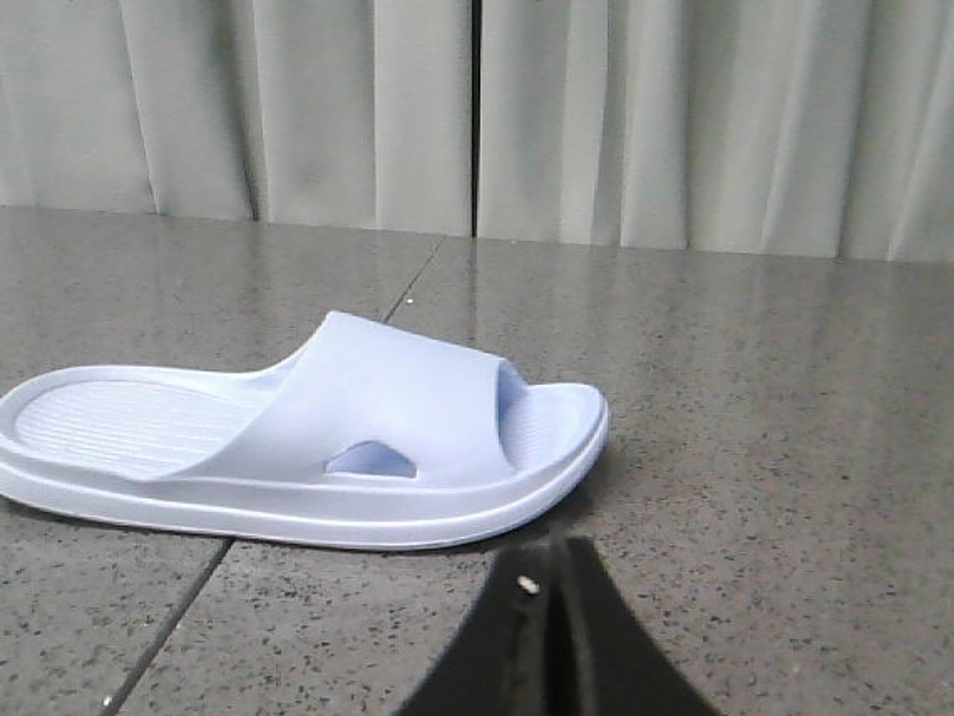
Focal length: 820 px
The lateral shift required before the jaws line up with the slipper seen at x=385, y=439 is 0.05 metres left.
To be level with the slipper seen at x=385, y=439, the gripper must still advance 0.16 metres.
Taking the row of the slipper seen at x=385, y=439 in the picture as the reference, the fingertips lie below it.
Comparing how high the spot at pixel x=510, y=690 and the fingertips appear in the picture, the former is lower.
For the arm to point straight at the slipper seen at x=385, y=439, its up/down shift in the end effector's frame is 0.05 metres down.
